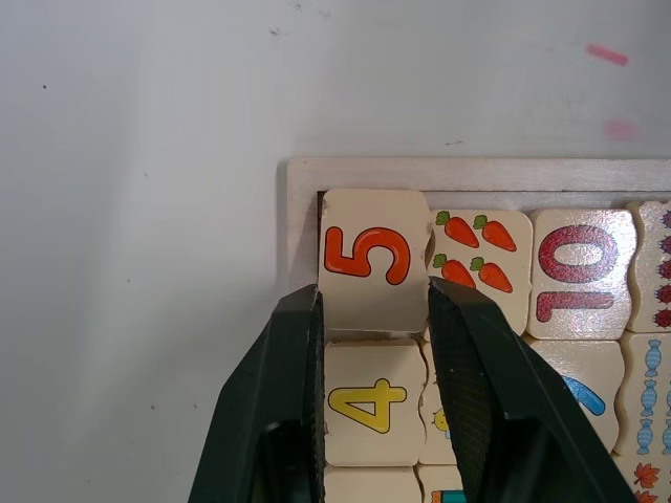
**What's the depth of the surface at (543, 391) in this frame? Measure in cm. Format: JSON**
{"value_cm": 6.1}

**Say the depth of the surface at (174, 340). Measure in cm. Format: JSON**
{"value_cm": 11.6}

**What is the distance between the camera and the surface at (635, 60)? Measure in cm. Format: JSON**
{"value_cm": 10.8}

